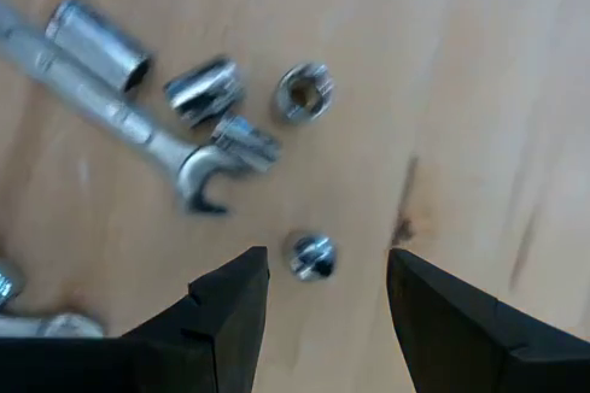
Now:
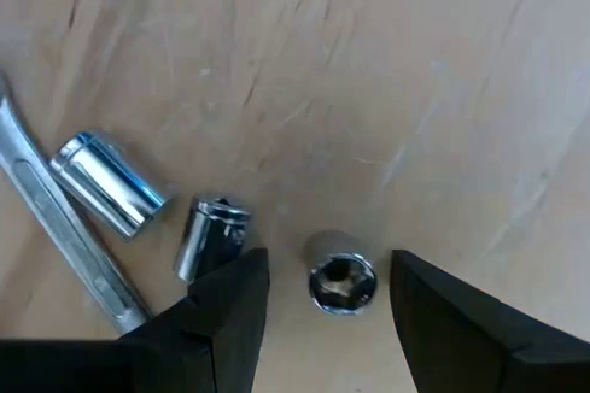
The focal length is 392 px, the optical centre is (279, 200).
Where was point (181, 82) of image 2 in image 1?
out of view
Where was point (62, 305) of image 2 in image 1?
[61, 177]
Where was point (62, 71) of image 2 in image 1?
out of view
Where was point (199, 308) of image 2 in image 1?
on the gripper
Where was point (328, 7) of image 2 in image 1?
out of view
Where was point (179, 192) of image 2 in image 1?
[158, 55]
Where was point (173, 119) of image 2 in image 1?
out of view
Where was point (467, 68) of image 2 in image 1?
out of view
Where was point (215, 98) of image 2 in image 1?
out of view
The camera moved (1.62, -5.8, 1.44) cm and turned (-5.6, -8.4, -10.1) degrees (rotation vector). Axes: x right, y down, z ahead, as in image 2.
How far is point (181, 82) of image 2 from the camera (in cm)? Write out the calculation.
Match in image 1: out of view, so can't triangulate
Depth: about 9.8 cm
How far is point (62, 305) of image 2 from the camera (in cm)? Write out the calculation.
Match in image 1: (61, 177)
Lens distortion: small
With the camera's turn undone = (61, 177) rotated by (5.6, 8.4, 10.1) degrees = (138, 110)
Shift in y = 110 - 305 = -195 px
Pixels from centre = 110 - 200 = -90 px
Depth = (focal length * move down - pixels from centre * move ahead) / shift = (392 * (-5.8) - (-90) * 1.44) / (-195) = (-2273.6 - (-129.6)) / (-195) = -2144 / (-195) = 11.0 cm
